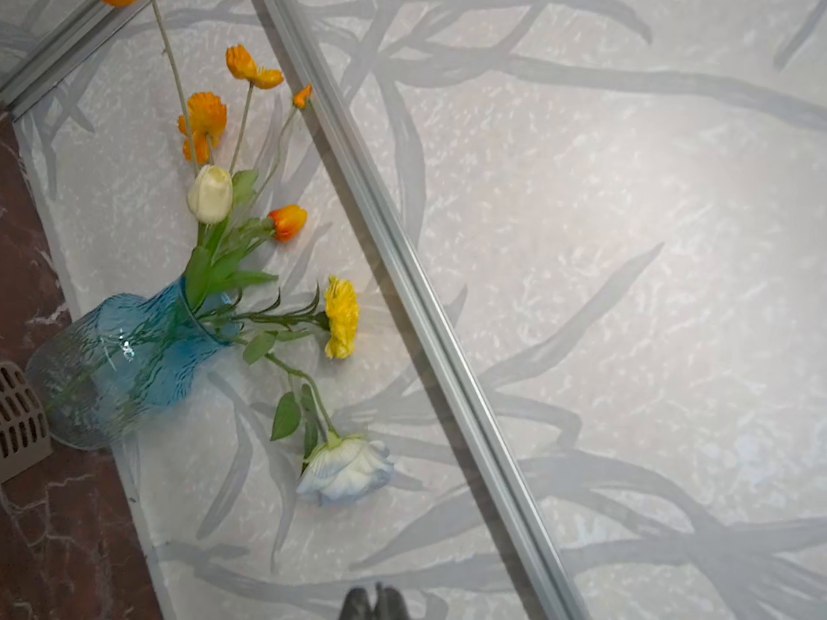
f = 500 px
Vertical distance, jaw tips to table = 0.406 metres.
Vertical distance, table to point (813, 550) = 0.571 metres.
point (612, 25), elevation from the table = 0.645 metres.
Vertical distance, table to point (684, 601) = 0.469 metres.
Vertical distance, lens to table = 0.454 metres.
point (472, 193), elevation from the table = 0.468 metres.
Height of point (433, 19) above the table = 0.512 metres.
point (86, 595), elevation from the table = 0.000 metres.
